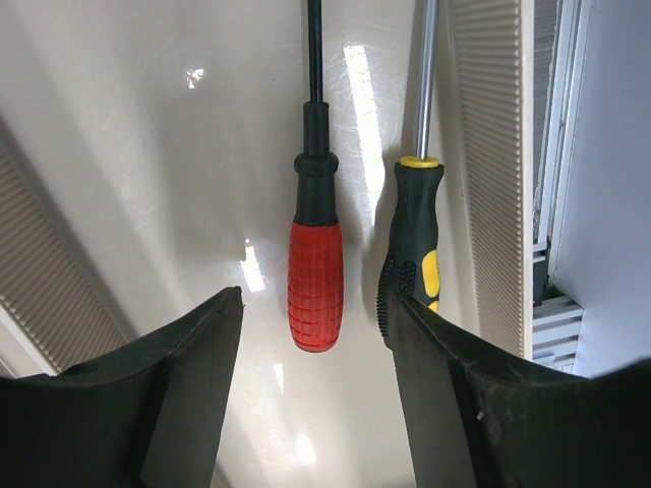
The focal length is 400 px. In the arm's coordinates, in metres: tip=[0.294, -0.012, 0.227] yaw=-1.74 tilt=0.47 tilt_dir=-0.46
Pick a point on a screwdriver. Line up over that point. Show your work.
Screwdriver: pixel (315, 287)
Spot straight below the gripper: (312, 288)
Error right in the image ≈ 0.001 m
Error up in the image ≈ 0.000 m
Image right, in the arm's axes = (cos(yaw), sin(yaw)) = (cos(-1.74), sin(-1.74)) = (-0.168, -0.986)
Image up, in the arm's axes = (-sin(yaw), cos(yaw)) = (0.986, -0.168)
Move = error right * image right + error up * image up = 0.001 * (-0.168, -0.986) + 0.000 * (0.986, -0.168) = (0.000, -0.001) m
New position = tip + move = (0.294, -0.012) + (0.000, -0.001) = (0.294, -0.013) m
Distance to move = sqrt(0.000^2 + (-0.001)^2) = 0.001 m
Lined up already (within 0.02 m)? 0.001 < 0.02, so yes
